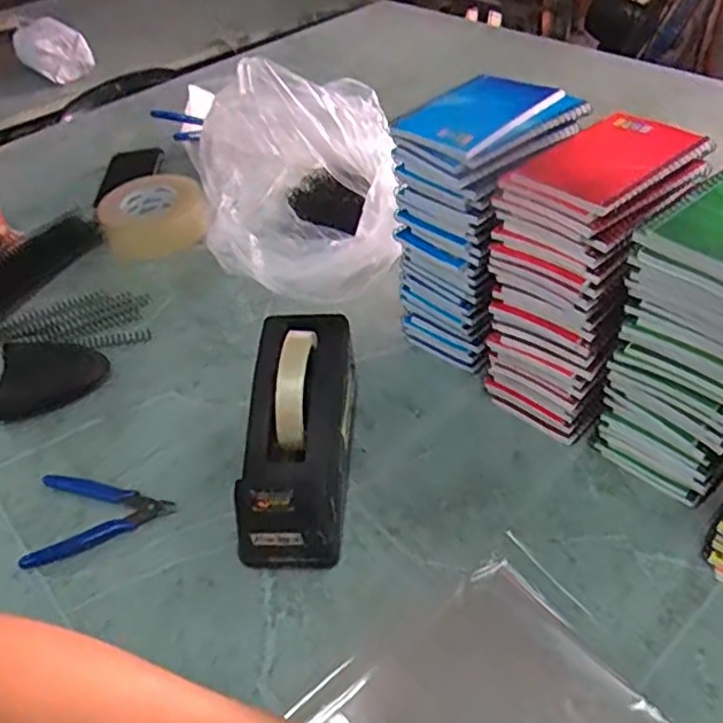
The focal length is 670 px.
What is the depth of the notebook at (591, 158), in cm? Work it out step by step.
Opposite edges: (500, 185), (707, 138)
Physical size parallel to the image plane ≈ 16.2 cm
Size in pixels = √((707 − 500)² + (185 − 138)²) = 212 px
Depth = focal length × physical size / size in pixels = 670 × 16.2 / 212 = 51.2 cm
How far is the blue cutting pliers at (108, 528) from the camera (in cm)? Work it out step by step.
Opposite edges: (19, 567), (173, 501)
Physical size parallel to the image plane ≈ 14.0 cm
Size in pixels = √((173 − 19)² + (567 − 501)²) = 168 px
Depth = focal length × physical size / size in pixels = 670 × 14.0 / 168 = 55.8 cm
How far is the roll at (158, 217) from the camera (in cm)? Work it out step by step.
Opposite edges: (95, 216), (208, 216)
Physical size parallel to the image plane ≈ 14.9 cm
Size in pixels = 208 − 95 = 113 px
Depth = focal length × physical size / size in pixels = 670 × 14.9 / 113 = 88.3 cm
